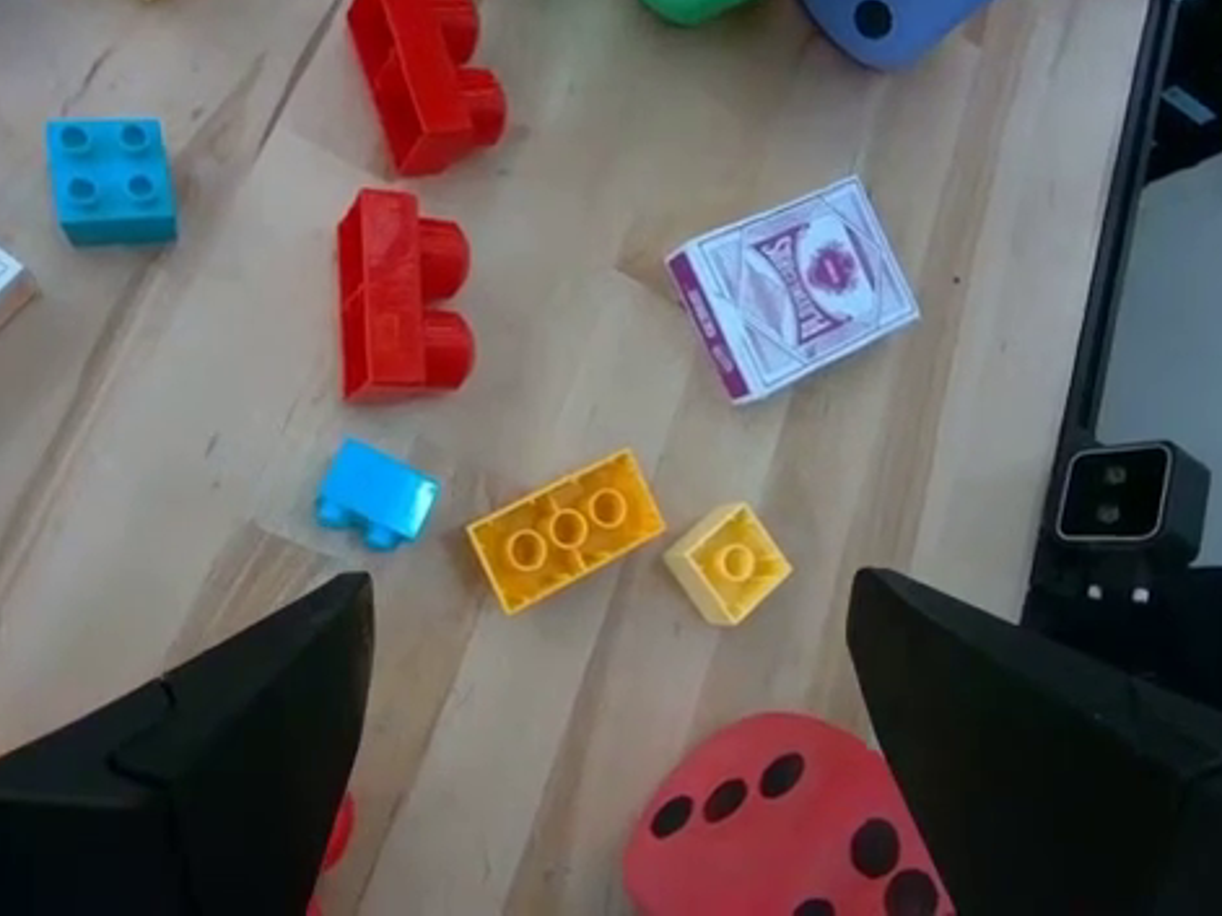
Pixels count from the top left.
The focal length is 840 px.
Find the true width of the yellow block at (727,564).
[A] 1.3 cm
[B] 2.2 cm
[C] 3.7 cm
C
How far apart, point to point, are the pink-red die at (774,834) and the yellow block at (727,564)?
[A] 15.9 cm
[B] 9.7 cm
B
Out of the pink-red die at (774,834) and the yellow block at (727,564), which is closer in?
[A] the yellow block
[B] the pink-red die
B
